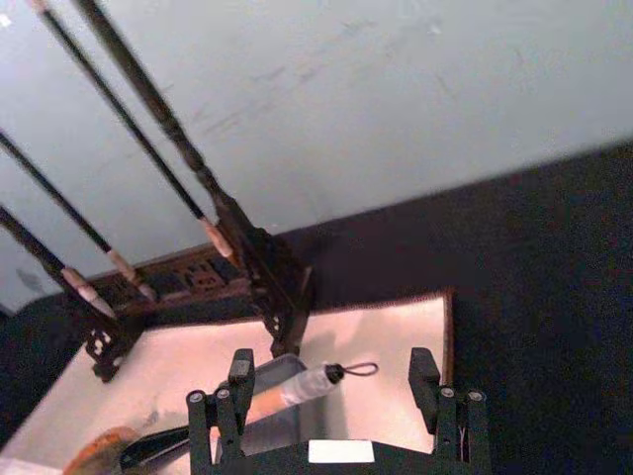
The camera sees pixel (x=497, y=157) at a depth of 38.5 cm.
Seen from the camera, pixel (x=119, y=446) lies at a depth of 32.4 cm.
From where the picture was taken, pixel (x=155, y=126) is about 47.2 cm away.
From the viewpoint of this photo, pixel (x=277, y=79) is 39.4 cm away.
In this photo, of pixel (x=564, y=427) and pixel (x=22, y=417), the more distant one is pixel (x=22, y=417).
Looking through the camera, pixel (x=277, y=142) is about 44.3 cm away.
